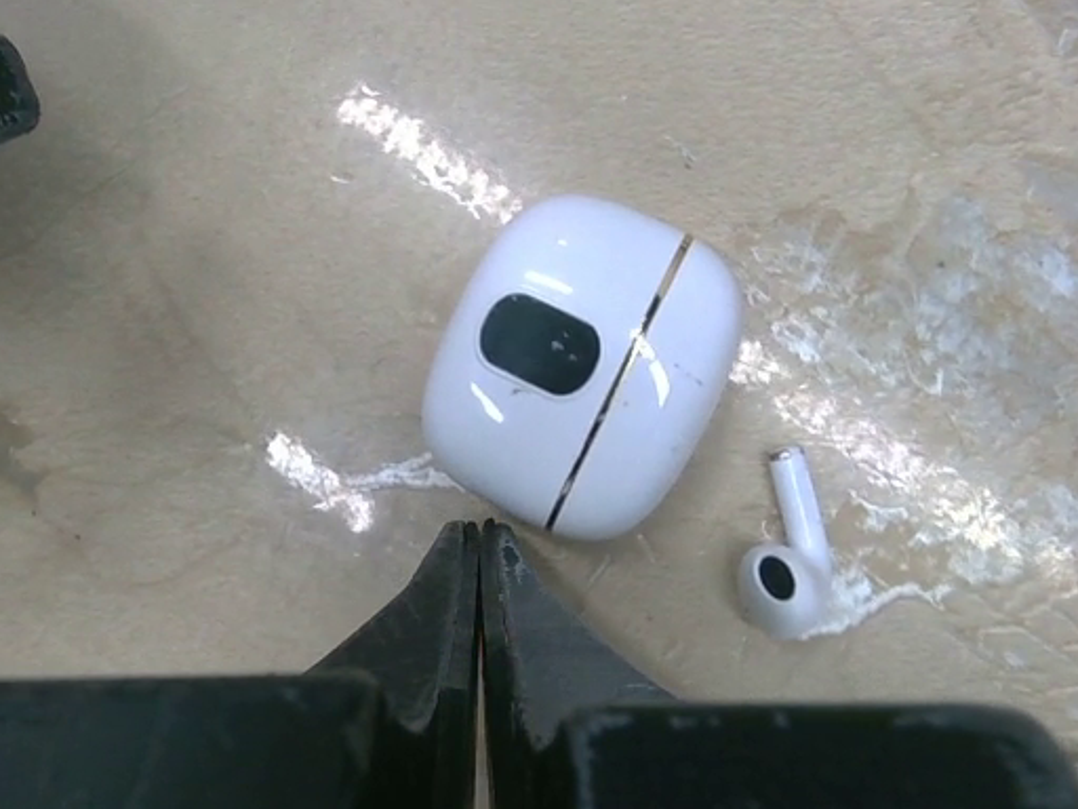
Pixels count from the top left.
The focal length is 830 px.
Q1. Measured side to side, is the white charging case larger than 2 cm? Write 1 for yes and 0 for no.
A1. 1

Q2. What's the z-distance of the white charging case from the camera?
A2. 12.6 cm

